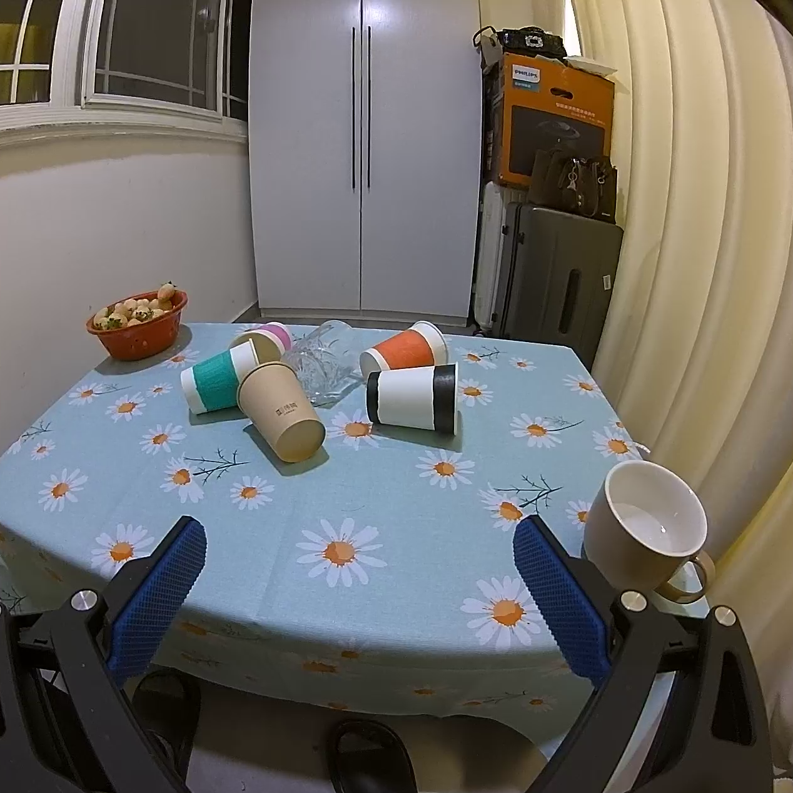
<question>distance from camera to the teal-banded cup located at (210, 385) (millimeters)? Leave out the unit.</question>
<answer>397</answer>
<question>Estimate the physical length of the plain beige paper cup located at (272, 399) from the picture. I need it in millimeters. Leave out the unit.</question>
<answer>102</answer>
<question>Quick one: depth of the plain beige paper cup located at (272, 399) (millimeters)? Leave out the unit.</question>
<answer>351</answer>
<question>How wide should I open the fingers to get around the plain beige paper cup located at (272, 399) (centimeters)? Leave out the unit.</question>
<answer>5.5</answer>
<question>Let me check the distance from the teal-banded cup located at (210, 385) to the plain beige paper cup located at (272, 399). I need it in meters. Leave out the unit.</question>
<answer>0.095</answer>
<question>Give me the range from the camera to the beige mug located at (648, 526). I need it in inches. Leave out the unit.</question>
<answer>9.8</answer>
